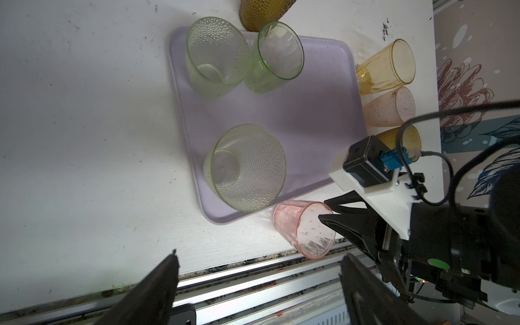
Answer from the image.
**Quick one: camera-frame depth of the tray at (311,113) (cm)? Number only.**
36.1

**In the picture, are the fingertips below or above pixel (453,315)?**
above

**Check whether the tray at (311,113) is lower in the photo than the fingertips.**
no

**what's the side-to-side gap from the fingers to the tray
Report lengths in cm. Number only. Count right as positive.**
10.8

